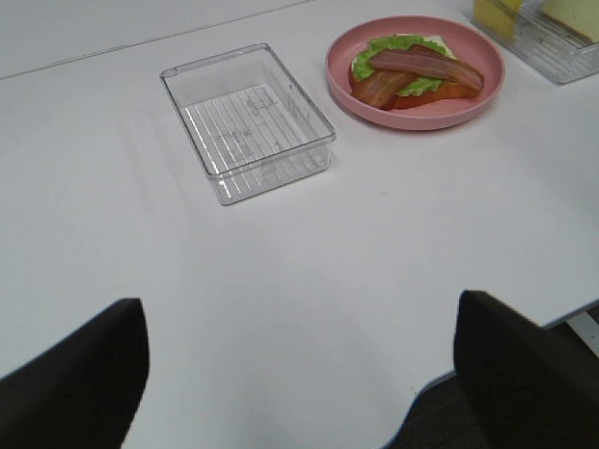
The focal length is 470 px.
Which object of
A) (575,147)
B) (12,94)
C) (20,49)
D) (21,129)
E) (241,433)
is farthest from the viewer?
(20,49)

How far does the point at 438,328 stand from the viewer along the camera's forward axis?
38.0cm

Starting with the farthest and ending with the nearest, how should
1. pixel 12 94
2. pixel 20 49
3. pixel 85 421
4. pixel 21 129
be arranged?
pixel 20 49, pixel 12 94, pixel 21 129, pixel 85 421

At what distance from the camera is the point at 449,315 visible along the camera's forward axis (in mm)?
387

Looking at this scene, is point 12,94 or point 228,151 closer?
point 228,151

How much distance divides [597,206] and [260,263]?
31.9 centimetres

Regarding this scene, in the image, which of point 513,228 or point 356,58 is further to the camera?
point 356,58

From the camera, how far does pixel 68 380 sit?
83 millimetres

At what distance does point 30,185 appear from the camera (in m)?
0.495

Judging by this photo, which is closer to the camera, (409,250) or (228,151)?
(409,250)

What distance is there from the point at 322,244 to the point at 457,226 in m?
0.126

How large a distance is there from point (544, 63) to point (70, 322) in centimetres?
58.8

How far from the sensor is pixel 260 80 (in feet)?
1.933

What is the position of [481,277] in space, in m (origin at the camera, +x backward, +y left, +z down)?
(-0.407, -0.154, 0.045)

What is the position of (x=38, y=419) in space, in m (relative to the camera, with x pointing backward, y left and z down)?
(-0.074, 0.039, 0.029)

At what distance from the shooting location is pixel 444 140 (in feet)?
1.691

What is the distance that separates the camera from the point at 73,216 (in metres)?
0.467

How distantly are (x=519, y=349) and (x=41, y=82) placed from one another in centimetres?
67.2

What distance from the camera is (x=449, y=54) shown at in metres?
0.572

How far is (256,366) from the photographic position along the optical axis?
0.366 meters

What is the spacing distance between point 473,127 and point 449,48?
13.8 cm

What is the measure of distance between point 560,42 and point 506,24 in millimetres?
80

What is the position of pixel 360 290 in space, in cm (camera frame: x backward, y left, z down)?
(-40.3, -5.1, 5.5)
